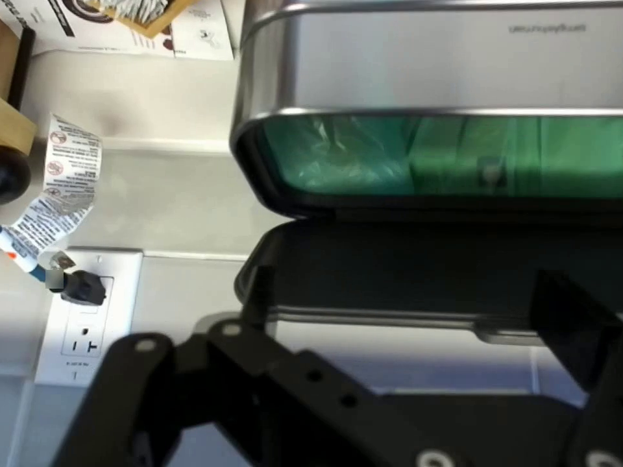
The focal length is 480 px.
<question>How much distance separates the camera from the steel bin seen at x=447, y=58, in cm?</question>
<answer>Measured from the camera, the steel bin seen at x=447, y=58 is 16.8 cm away.</answer>
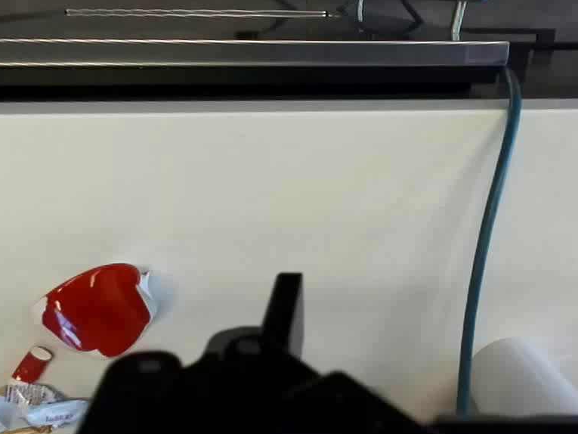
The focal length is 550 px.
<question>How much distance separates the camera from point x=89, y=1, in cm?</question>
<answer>Measured from the camera, point x=89, y=1 is 114.2 cm away.</answer>
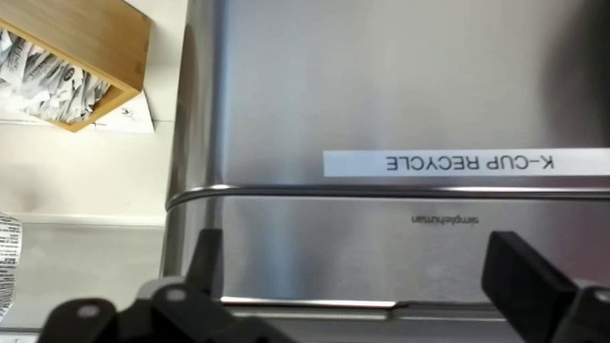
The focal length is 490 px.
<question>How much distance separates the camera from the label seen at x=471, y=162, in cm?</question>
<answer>Measured from the camera, the label seen at x=471, y=162 is 21.0 cm away.</answer>
